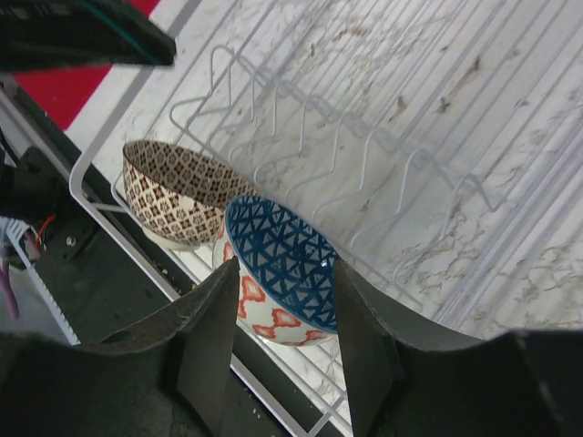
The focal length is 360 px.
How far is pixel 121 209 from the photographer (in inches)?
16.23

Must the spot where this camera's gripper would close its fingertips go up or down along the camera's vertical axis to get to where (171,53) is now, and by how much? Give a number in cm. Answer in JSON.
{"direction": "up", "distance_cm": 9.2}

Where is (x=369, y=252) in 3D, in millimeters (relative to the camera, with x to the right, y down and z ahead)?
(68, 29, 305)

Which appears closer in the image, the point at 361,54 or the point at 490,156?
the point at 490,156

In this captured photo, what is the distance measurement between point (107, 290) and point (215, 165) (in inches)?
7.81

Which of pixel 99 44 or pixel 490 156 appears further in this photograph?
pixel 490 156

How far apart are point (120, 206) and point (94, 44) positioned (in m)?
0.313

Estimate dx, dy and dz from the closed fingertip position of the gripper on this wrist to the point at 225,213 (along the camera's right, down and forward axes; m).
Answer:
(-0.037, -0.024, 0.066)

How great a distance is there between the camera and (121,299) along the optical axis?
38.9cm

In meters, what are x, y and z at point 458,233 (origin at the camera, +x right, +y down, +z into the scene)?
(0.135, 0.011, 0.283)

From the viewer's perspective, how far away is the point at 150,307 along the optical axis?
374 mm

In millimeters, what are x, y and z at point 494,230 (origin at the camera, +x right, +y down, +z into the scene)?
(158, 9, 274)

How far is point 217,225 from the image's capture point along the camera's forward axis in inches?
10.25

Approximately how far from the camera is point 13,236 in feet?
1.601

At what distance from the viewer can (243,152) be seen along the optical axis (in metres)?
0.377

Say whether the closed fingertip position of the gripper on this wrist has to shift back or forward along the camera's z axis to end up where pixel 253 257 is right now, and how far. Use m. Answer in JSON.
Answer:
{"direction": "forward", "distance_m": 0.130}

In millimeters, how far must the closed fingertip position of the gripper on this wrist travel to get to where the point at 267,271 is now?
136

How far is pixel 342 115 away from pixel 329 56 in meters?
0.071

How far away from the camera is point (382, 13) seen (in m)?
0.351

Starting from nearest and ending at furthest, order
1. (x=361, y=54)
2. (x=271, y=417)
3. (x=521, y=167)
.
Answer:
(x=521, y=167), (x=271, y=417), (x=361, y=54)

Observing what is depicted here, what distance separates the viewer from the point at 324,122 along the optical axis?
348mm

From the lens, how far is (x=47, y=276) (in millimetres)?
439

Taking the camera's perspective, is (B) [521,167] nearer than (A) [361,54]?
Yes

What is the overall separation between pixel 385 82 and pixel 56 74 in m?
0.493

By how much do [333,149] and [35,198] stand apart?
36.3cm

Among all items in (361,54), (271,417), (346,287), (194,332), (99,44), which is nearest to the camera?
(194,332)

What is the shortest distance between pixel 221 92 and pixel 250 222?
20.6cm
